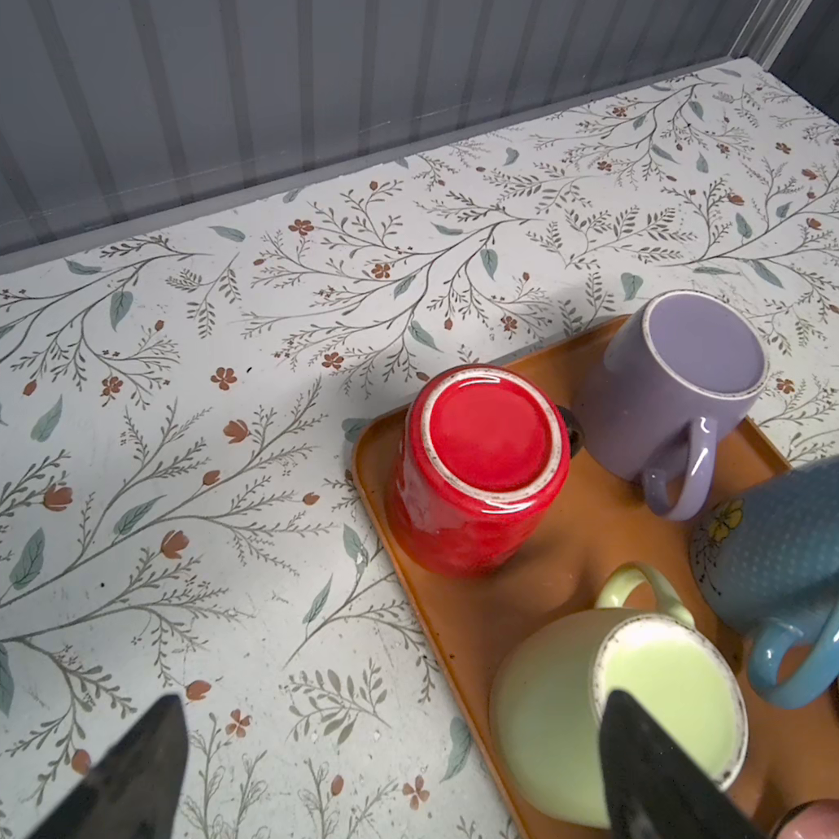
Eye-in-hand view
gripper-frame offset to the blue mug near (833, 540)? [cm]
Right: 20.6 cm / down: 7.5 cm / forward: 13.7 cm.
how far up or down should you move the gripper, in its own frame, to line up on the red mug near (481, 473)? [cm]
Down: 5.1 cm.
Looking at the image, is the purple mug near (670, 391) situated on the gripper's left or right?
Right.
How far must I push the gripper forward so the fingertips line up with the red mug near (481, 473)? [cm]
15.5 cm.
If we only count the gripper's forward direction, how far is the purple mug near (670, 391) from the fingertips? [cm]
20.6 cm.
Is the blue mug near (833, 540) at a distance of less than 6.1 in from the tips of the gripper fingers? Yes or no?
No.
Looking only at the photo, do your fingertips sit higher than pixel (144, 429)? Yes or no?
No.
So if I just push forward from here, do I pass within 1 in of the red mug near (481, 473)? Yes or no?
No.
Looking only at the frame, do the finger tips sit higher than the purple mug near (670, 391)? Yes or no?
No.
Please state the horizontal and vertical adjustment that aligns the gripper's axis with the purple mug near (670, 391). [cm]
Right: 15.4 cm / down: 3.7 cm.
